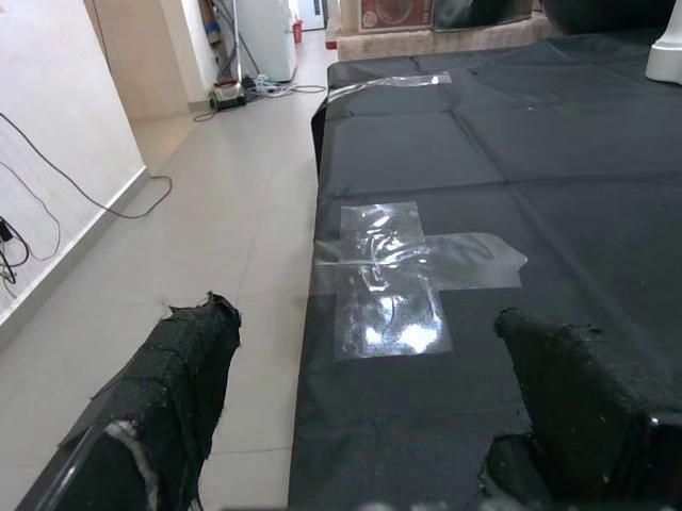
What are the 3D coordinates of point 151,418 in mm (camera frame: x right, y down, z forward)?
(-28, 24, 63)

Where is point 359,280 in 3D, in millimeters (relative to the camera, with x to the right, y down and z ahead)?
(10, 16, 274)

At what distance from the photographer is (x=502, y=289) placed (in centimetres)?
25.5

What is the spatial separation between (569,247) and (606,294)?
0.05m

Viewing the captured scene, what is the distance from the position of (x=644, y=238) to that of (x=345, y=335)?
199mm

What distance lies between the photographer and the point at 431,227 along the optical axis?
31.6 cm

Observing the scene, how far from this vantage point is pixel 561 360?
78 millimetres

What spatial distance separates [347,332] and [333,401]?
0.150 feet

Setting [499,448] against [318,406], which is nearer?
[499,448]

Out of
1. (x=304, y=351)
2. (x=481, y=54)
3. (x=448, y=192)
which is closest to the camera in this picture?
(x=304, y=351)

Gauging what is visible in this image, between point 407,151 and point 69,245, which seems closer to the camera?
point 407,151

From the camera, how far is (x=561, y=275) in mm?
252

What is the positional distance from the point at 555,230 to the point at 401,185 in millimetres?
131

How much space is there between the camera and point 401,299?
0.838ft

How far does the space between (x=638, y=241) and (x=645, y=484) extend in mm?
258

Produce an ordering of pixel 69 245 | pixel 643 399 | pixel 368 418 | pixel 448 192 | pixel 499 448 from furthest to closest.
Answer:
pixel 69 245 → pixel 448 192 → pixel 368 418 → pixel 499 448 → pixel 643 399

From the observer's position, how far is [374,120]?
1.676 feet

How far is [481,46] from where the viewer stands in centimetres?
112.9

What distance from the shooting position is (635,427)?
0.06 meters

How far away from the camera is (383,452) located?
17.7 centimetres

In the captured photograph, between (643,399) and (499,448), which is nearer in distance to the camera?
(643,399)

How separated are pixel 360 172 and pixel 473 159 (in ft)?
0.34

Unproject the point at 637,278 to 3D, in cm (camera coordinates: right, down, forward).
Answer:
(16.4, 1.3, 24.2)
